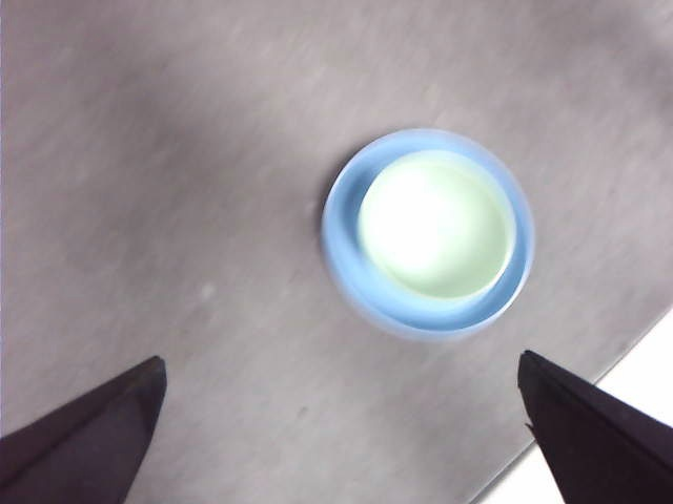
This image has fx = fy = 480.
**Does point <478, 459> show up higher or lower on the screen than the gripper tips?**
lower

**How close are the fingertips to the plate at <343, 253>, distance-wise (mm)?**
around 326 millimeters

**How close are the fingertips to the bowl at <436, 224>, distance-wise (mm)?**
around 361 millimeters

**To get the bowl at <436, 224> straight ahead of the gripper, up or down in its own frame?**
down

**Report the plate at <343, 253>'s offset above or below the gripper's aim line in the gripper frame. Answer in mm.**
down 87 millimeters

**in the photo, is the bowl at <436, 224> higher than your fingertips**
yes

